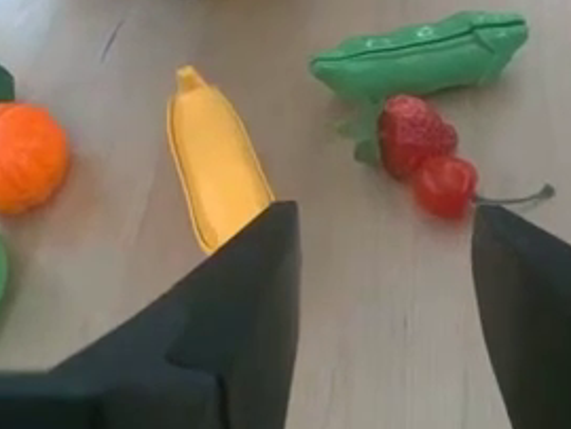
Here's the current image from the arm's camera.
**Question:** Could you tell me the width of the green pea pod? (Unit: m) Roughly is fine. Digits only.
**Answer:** 0.03

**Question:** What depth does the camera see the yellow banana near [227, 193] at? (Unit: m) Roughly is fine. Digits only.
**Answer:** 0.27

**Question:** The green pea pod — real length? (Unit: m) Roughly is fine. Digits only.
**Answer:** 0.09

